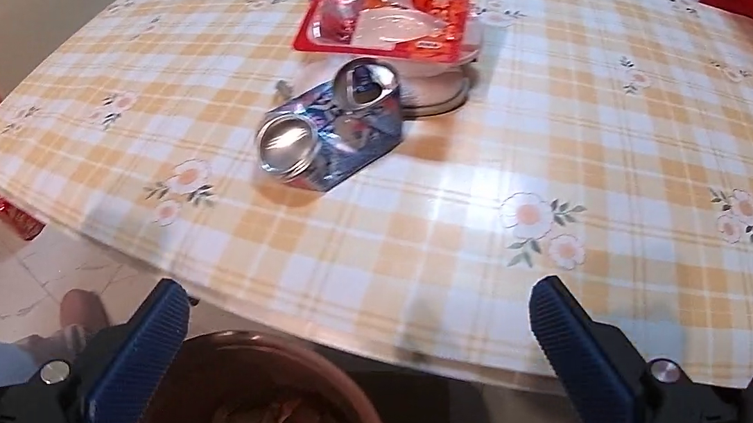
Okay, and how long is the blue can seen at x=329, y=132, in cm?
~12.1 cm.
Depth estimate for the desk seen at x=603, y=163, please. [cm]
~30.3 cm.
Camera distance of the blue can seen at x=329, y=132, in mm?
~330 mm.
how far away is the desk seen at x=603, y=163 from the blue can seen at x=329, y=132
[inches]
~8.7 in.
